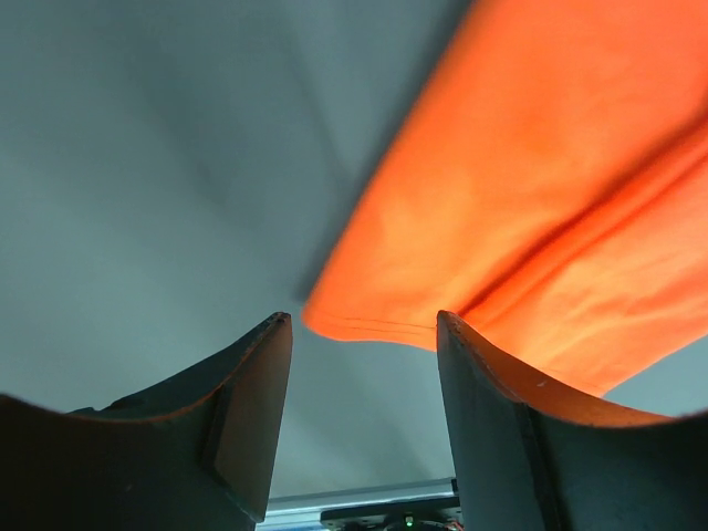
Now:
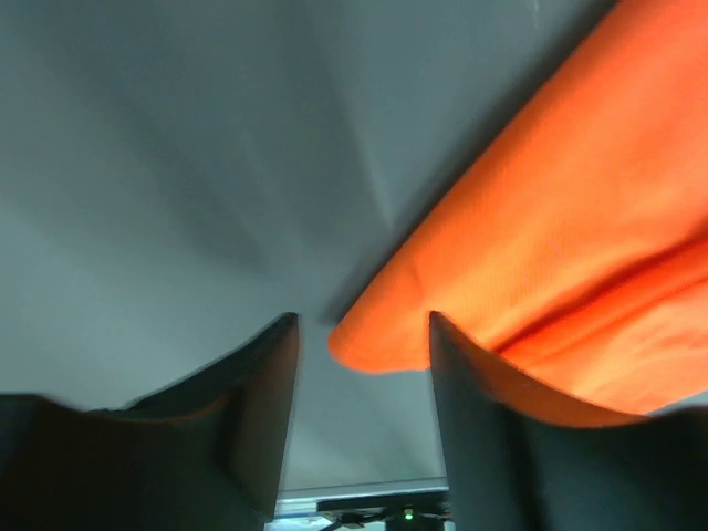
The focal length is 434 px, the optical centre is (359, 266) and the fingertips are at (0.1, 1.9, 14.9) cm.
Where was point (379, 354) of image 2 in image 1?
[346, 320]
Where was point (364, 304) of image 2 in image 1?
[329, 272]
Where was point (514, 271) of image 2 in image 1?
[453, 237]
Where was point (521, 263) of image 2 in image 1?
[457, 229]
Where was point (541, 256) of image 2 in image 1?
[471, 221]
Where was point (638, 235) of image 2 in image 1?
[544, 204]
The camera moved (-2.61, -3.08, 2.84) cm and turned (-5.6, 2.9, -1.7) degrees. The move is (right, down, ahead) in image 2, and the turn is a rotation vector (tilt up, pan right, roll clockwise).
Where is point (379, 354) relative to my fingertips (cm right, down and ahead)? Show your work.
Same point in image 1: (346, 320)
Lens distortion: small
Without the rotation = (346, 320) rotated by (5.6, -2.9, 1.7) degrees = (323, 277)
Disparity in y = 277 − 354 = -77 px
Pixels from centre = 277 − 266 = 11 px
Depth = (focal length × move down − pixels from centre × move ahead) ÷ disparity = (434 × (-3.08) − 11 × 2.84) ÷ (-77) = (-1336.72 − 31.24) ÷ (-77) = -1367.96 ÷ (-77) = 17.8 cm
Right of the camera = (x − centre x) × depth ÷ focal length = (379 − 359) × 17.8 ÷ 434 = 0.8 cm
Down from the camera = (y − centre y) × depth ÷ focal length = (354 − 266) × 17.8 ÷ 434 = 3.6 cm
Offset = (right, down, depth) − fingertips = (0.8, 3.6, 17.8) − (0.1, 1.9, 14.9) = (0.7, 1.7, 2.9) cm
Between the fingers? no
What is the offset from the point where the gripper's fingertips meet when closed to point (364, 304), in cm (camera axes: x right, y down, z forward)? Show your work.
Same point in image 1: (329, 272)
Lens distortion: small
Without the rotation = (329, 272) rotated by (5.6, -2.9, 1.7) degrees = (307, 228)
Disparity in y = 228 − 304 = -76 px
Pixels from centre = 228 − 266 = -38 px
Depth = (focal length × move down − pixels from centre × move ahead) ÷ disparity = (434 × (-3.08) − (-38) × 2.84) ÷ (-76) = (-1336.72 − (-107.92)) ÷ (-76) = -1228.8 ÷ (-76) = 16.2 cm
Right of the camera = (x − centre x) × depth ÷ focal length = (364 − 359) × 16.2 ÷ 434 = 0.2 cm
Down from the camera = (y − centre y) × depth ÷ focal length = (304 − 266) × 16.2 ÷ 434 = 1.4 cm
Offset = (right, down, depth) − fingertips = (0.2, 1.4, 16.2) − (0.1, 1.9, 14.9) = (0.1, -0.5, 1.3) cm
Between the fingers? maybe
